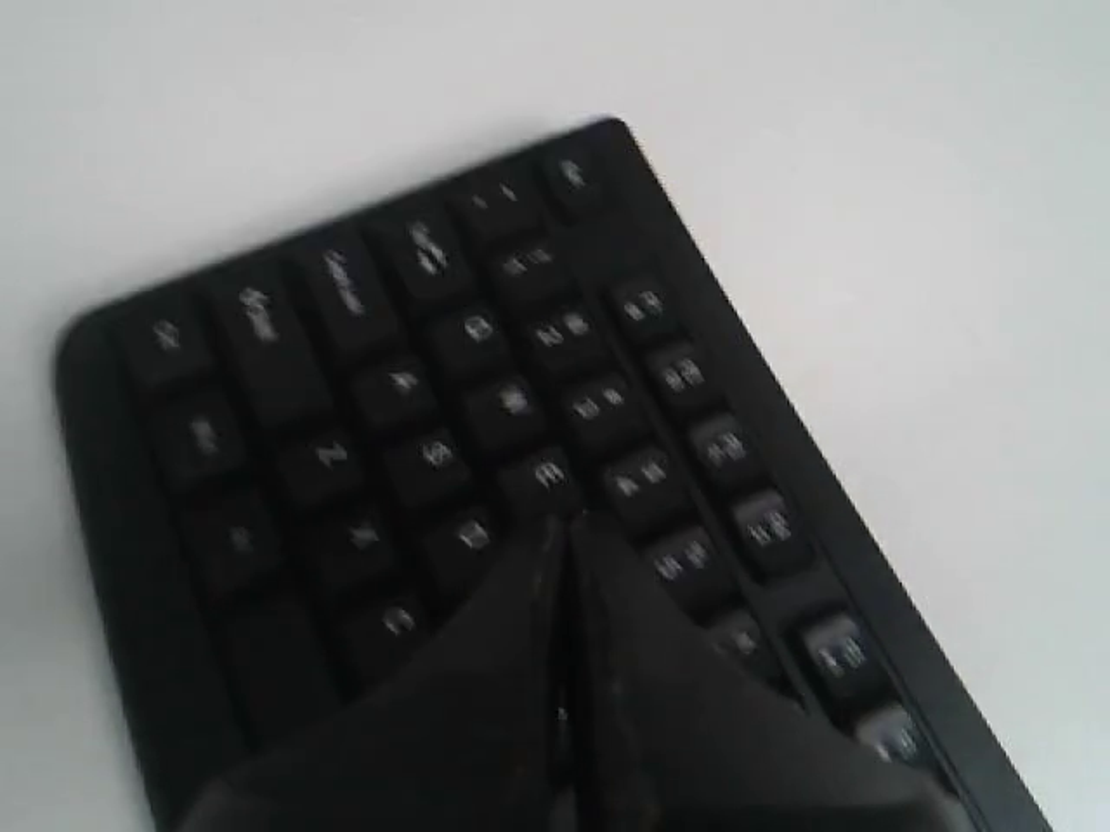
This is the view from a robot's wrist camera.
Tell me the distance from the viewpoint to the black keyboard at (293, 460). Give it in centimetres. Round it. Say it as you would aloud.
seventeen centimetres
